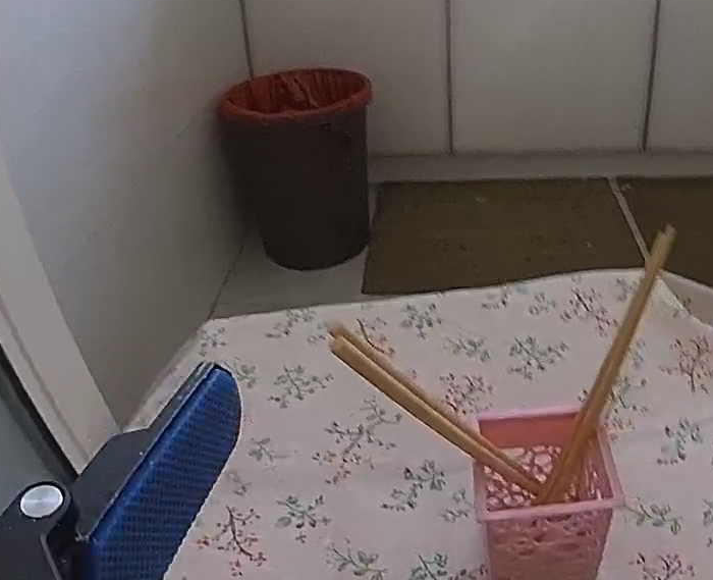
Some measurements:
depth to the surface at (435, 419) - 0.310m
camera-to-surface at (97, 316) distance - 0.719m
the surface at (612, 23) to the surface at (435, 419) dist - 1.005m
the surface at (378, 101) / the surface at (97, 316) distance - 0.726m
the surface at (612, 23) depth estimate - 1.025m
